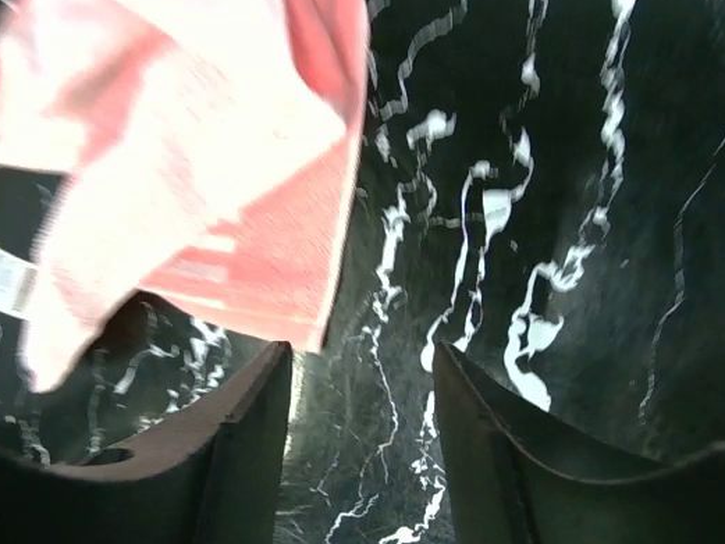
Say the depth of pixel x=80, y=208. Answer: 25.7 cm
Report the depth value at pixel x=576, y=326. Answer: 25.0 cm
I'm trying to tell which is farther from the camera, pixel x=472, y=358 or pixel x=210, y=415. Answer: pixel x=472, y=358
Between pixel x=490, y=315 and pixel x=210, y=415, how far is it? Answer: 18.7 cm
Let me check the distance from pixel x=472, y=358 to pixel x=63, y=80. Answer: 23.4 cm
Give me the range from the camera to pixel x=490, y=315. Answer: 25.9 cm
